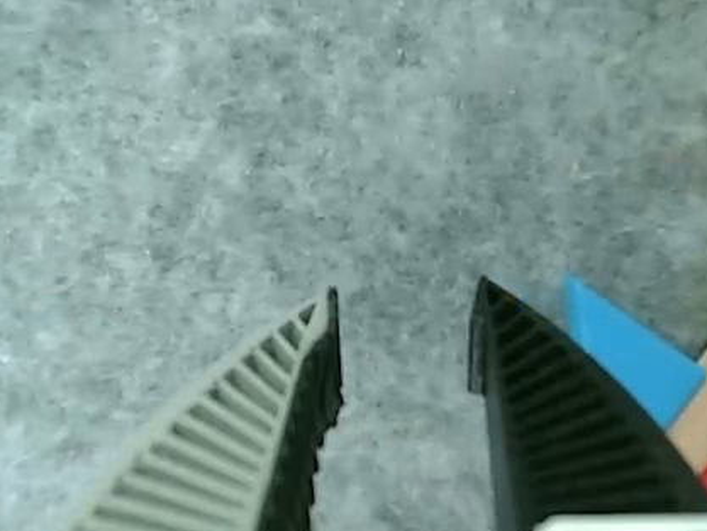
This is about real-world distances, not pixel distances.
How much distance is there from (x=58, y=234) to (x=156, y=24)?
0.135ft

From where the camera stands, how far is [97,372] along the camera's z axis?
0.483 ft

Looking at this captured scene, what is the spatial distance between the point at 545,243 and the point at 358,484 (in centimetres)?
5.9

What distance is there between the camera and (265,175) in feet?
0.46

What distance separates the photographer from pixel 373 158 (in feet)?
0.45

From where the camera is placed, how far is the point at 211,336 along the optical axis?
146 mm

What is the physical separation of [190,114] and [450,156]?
47 mm

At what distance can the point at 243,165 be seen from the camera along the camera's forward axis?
5.45 inches

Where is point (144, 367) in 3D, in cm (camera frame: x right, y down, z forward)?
(-3.8, 1.9, 14.7)

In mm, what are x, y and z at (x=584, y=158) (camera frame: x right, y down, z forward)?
(43, -20, 139)

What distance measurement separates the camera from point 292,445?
0.10 meters

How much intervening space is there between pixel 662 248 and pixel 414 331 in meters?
0.05

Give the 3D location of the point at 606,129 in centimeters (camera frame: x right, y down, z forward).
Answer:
(4.7, -2.5, 13.8)

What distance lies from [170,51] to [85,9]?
0.049ft

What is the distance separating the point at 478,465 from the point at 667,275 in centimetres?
5.2

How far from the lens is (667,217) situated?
0.14 m

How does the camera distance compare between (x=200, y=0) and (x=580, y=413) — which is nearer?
(x=580, y=413)

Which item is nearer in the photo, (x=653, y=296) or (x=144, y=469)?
(x=144, y=469)

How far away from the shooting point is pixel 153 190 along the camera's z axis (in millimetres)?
139

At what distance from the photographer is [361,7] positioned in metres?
0.13

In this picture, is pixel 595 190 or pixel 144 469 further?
pixel 595 190
